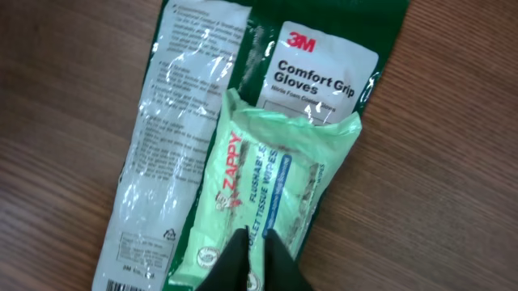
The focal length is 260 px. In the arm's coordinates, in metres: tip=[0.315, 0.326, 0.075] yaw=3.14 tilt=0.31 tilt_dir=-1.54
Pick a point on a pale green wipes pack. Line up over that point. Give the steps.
Pale green wipes pack: pixel (278, 154)
Going straight down, the gripper lands at: (257, 201)
Gap right in the image ≈ 0.010 m
Gap up in the image ≈ 0.025 m
Image right, in the arm's axes = (cos(yaw), sin(yaw)) = (cos(3.14), sin(3.14)) = (-1.000, 0.002)
Image up, in the arm's axes = (-sin(yaw), cos(yaw)) = (-0.002, -1.000)
Move = gap right * image right + gap up * image up = 0.010 * (-1.000, 0.002) + 0.025 * (-0.002, -1.000) = (-0.010, -0.025) m
New position = tip + move = (0.315, 0.326) + (-0.010, -0.025) = (0.305, 0.301) m
Distance to move = sqrt((-0.010)^2 + (-0.025)^2) = 0.027 m
Lined up already (within 0.02 m)? 0.027 >= 0.02, so no
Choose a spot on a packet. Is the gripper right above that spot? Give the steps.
Packet: pixel (198, 36)
Going straight down, the gripper lands at: (257, 201)
Gap right in the image ≈ -0.037 m
Gap up in the image ≈ 0.091 m
Image right, in the arm's axes = (cos(yaw), sin(yaw)) = (cos(3.14), sin(3.14)) = (-1.000, 0.002)
Image up, in the arm's axes = (-sin(yaw), cos(yaw)) = (-0.002, -1.000)
Move = gap right * image right + gap up * image up = -0.037 * (-1.000, 0.002) + 0.091 * (-0.002, -1.000) = (0.037, -0.091) m
New position = tip + move = (0.315, 0.326) + (0.037, -0.091) = (0.352, 0.235) m
Distance to move = sqrt(0.037^2 + (-0.091)^2) = 0.098 m
Lined up (within 0.02 m)? 0.098 >= 0.02, so no
